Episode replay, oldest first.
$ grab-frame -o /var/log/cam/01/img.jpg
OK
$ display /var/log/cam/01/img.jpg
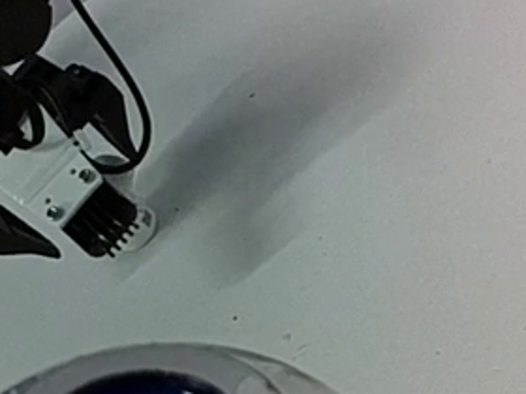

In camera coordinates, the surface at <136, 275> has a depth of 457 mm.
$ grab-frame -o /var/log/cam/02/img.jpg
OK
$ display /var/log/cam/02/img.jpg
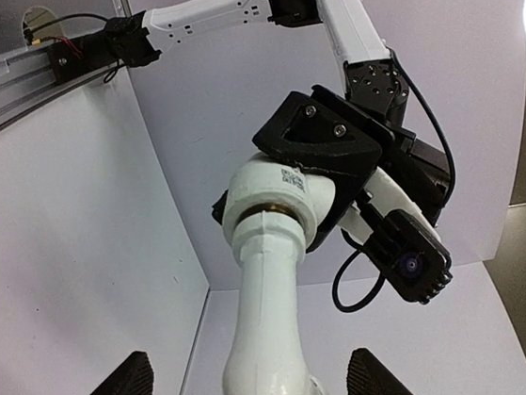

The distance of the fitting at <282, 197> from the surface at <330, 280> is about 965 mm.
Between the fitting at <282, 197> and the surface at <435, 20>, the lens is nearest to the fitting at <282, 197>.
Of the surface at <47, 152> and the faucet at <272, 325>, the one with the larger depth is the surface at <47, 152>.
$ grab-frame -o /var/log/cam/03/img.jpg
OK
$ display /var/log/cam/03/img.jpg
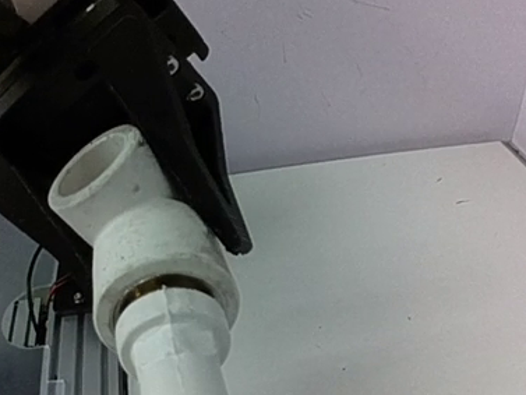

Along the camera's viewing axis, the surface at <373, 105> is 785 mm out.
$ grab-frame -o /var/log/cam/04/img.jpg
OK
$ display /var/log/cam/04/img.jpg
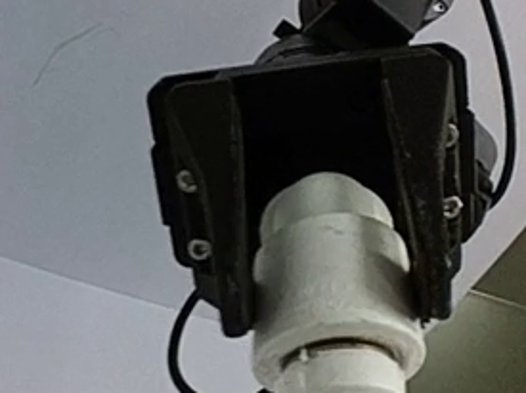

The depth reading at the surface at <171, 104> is 173 mm.
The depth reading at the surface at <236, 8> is 706 mm.
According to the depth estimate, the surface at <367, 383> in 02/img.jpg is 76 mm from the camera.
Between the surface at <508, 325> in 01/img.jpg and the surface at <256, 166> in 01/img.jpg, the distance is 215 mm.
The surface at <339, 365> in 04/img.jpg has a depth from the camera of 124 mm.
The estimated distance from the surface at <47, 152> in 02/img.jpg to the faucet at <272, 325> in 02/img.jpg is 481 mm.
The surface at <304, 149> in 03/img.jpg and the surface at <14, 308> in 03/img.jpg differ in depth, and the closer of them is the surface at <14, 308> in 03/img.jpg.
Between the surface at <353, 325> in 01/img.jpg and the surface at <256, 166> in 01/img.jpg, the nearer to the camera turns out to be the surface at <353, 325> in 01/img.jpg.
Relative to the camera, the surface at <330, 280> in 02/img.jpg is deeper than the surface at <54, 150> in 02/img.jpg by 587 mm.
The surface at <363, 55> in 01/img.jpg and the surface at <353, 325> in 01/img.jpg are 216 mm apart.
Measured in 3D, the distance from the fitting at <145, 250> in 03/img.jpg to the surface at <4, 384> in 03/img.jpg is 478 mm.
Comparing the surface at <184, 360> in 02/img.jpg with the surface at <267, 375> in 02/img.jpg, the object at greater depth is the surface at <184, 360> in 02/img.jpg.
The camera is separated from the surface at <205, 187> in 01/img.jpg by 475 mm.
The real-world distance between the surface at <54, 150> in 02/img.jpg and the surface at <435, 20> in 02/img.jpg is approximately 781 mm.
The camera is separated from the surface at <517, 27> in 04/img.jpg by 727 mm.
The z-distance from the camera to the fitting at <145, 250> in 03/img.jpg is 109 mm.
